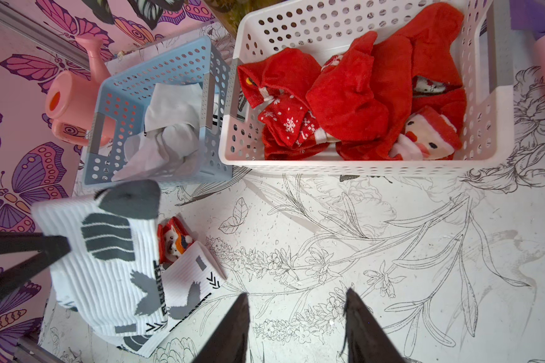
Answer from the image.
Query: I want to know the distance between the gripper fingertips and the blue basket at pixel (193, 63). Answer in inches.
Result: 16.6 in.
Query: The white basket at pixel (319, 28): lateral and vertical shift needed to align the TCP, in inches?
Result: 1.2 in to the right; 5.5 in up.
Query: How far left or right of the fingertips is the patterned white sock at pixel (108, 277), in inches?
Result: 7.8 in to the left.
Query: Going 7.5 in along the direction the fingers point: short of the patterned white sock at pixel (108, 277) still? Answer yes or no.
Result: No.
Query: The white basket at pixel (319, 28): still ahead of the fingertips after they advance 20 in in the direction they face? Answer yes or no.
Result: No.
